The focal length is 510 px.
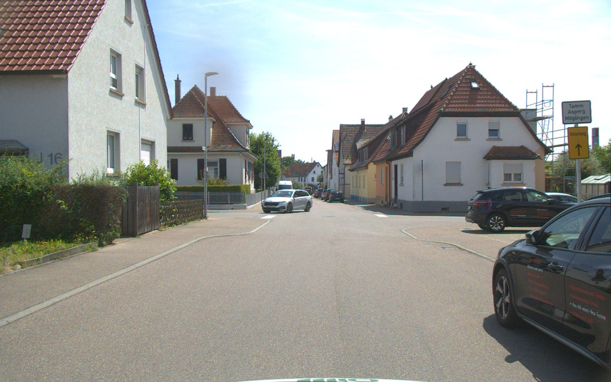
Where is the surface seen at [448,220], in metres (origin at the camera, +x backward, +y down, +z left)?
(-25.91, 1.55, -6.98)

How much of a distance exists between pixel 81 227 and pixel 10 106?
5.01 meters

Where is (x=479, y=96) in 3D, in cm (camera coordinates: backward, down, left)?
(-3406, -576, -1120)

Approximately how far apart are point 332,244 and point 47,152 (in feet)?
27.6

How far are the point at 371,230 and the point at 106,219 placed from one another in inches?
414

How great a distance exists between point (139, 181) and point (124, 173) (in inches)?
70.2

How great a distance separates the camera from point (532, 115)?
38.1 m

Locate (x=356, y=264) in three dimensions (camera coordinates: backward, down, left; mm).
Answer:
(-10571, 1507, -944)

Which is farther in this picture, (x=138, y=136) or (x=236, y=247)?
(x=138, y=136)

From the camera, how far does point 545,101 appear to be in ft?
116

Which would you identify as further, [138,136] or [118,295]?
[138,136]

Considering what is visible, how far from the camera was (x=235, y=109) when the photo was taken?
47.0m

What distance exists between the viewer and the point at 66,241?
39.4 ft

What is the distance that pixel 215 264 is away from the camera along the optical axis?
1040 cm

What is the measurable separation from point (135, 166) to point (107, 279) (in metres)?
10.0

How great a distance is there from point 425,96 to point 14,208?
3819 centimetres

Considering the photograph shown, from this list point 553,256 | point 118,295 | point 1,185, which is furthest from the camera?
point 1,185

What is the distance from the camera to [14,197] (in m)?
11.9

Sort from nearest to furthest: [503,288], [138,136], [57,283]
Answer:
[503,288]
[57,283]
[138,136]

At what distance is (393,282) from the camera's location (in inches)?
337

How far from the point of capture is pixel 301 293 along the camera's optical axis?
24.7 ft

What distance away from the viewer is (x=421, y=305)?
6943 millimetres

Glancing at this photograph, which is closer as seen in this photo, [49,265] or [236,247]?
[49,265]
